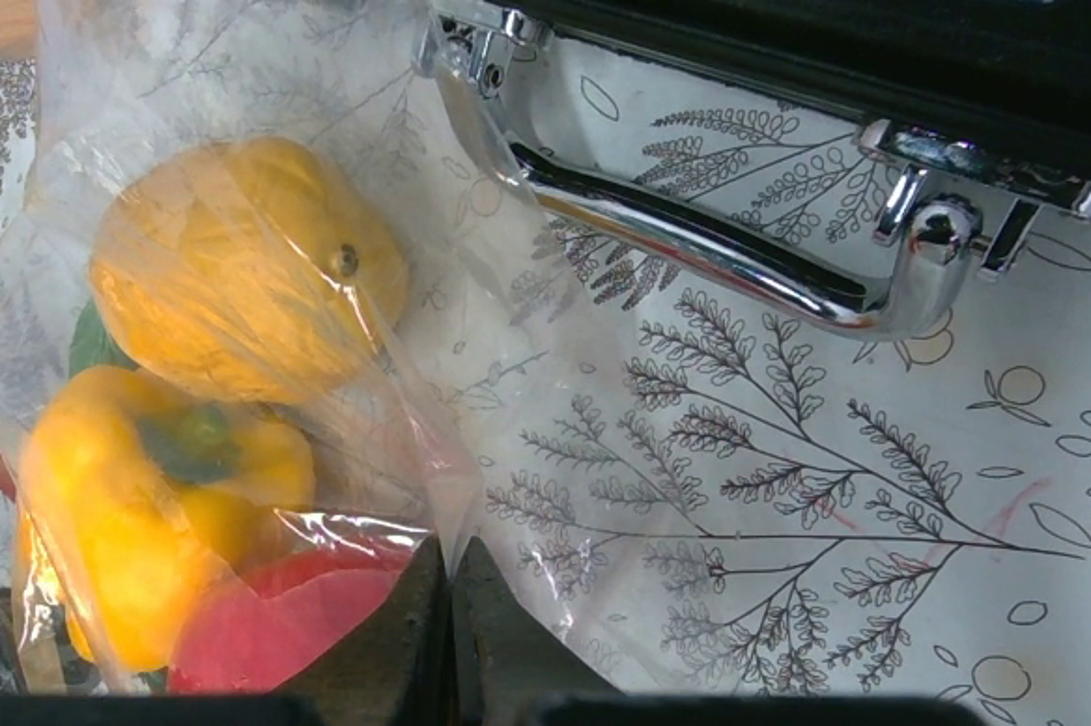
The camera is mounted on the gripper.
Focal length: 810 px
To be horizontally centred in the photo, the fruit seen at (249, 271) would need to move right.
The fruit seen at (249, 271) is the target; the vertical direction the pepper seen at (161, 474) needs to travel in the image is up.
